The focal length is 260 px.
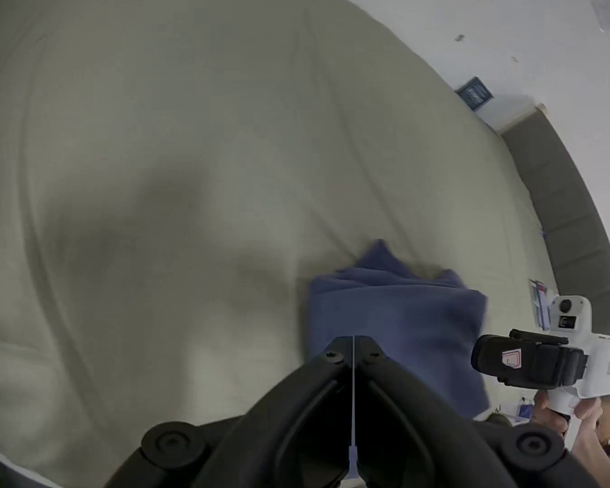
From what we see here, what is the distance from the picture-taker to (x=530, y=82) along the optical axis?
0.743m

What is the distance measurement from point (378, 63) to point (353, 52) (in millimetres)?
76

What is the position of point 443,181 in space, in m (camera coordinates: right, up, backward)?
(0.216, 0.099, -0.355)

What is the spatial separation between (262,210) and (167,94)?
0.118 m

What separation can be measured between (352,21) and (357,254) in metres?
0.528

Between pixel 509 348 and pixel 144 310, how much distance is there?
253mm

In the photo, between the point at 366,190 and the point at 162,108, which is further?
the point at 366,190

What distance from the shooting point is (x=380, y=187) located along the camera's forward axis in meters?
0.254

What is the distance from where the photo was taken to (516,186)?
763 mm

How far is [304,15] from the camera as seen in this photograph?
0.999 ft

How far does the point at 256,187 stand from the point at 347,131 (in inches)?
5.33

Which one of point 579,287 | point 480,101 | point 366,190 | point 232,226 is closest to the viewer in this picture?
point 232,226

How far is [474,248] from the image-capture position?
346 millimetres

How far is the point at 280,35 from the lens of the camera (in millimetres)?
251

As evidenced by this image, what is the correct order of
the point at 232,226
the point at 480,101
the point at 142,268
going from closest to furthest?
the point at 142,268 → the point at 232,226 → the point at 480,101

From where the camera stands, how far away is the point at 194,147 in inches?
6.40

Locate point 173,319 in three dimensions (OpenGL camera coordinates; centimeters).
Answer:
(-7.4, -4.1, -12.9)

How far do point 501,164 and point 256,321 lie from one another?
101.1 cm

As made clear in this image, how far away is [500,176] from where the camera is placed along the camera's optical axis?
2.134ft

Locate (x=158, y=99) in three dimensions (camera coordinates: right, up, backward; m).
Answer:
(-0.114, 0.102, -0.155)

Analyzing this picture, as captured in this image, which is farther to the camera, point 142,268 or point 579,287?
point 579,287

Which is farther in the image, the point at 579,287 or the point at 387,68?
the point at 579,287

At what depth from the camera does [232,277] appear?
0.505 ft
